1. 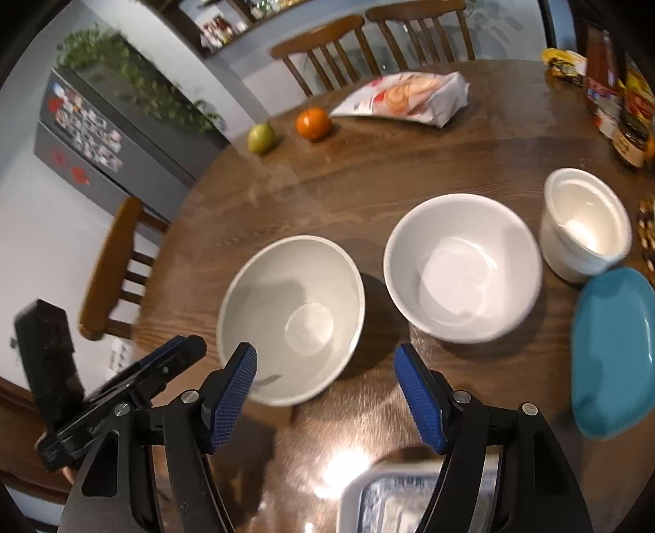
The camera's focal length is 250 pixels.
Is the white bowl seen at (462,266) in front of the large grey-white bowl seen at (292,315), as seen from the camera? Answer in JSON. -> {"result": true}
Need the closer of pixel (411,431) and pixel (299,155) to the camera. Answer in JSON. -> {"result": "pixel (411,431)"}
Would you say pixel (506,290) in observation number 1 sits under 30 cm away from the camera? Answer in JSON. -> {"result": true}
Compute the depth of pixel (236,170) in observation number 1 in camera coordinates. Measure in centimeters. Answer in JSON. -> {"result_cm": 49.2}
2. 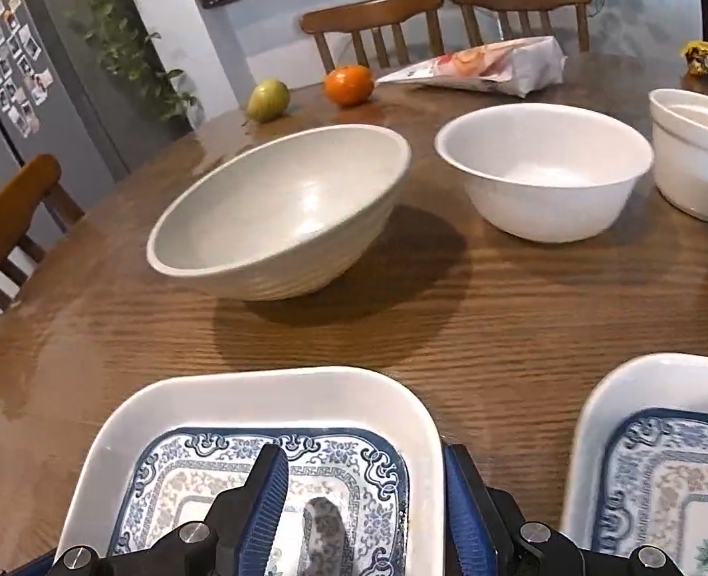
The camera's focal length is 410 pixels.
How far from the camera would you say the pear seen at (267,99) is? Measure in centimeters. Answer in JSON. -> {"result_cm": 51.4}
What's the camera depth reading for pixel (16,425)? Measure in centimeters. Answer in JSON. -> {"result_cm": 21.6}
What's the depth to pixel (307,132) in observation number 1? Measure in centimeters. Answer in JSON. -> {"result_cm": 36.7}
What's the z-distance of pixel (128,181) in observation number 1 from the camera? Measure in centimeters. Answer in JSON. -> {"result_cm": 101.7}
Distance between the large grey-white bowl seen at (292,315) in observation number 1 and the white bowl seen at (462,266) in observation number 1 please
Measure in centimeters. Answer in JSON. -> {"result_cm": 16.7}
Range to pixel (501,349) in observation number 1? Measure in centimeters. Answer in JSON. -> {"result_cm": 15.6}
